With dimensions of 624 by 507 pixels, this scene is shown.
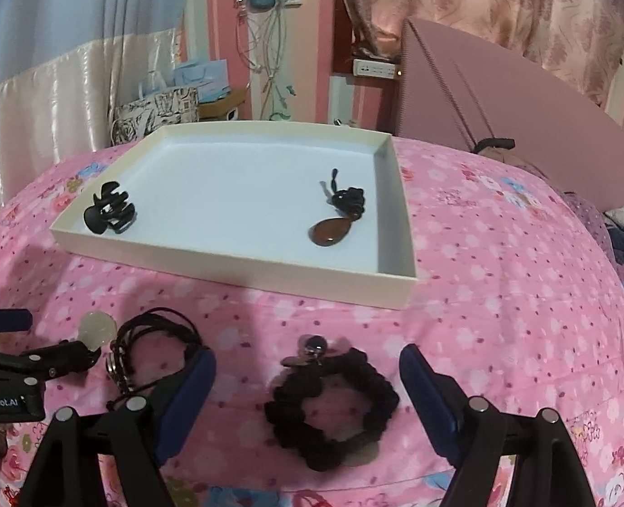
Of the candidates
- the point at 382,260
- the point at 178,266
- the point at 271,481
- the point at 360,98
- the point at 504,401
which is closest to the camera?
the point at 271,481

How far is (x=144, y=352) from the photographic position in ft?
0.479

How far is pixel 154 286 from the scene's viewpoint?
0.606 ft

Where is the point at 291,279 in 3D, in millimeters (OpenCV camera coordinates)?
(-12, 16, 172)

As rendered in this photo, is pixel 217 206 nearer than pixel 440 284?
No

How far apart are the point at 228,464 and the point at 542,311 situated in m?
0.253

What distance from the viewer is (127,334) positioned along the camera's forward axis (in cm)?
14.4

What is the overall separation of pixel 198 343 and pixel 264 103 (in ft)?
3.250

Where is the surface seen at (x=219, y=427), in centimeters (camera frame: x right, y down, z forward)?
(-4.8, 9.0, 11.9)

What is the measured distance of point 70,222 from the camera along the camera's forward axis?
210mm

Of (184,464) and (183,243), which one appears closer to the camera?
(184,464)

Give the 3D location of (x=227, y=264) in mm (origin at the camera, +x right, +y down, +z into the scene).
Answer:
(-54, 6, 171)

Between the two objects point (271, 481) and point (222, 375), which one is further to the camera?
point (222, 375)

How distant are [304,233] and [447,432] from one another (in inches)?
7.30

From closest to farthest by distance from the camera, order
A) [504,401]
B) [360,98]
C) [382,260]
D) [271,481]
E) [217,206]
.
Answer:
[271,481], [504,401], [382,260], [217,206], [360,98]

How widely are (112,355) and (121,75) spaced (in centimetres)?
77.2

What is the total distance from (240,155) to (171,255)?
197 mm

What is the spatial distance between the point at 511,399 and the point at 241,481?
0.166 m

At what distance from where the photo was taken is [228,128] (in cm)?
34.0

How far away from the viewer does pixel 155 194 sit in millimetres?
269

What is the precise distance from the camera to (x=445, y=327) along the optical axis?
0.168m

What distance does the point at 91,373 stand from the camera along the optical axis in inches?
5.08

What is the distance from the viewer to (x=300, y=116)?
0.954 metres
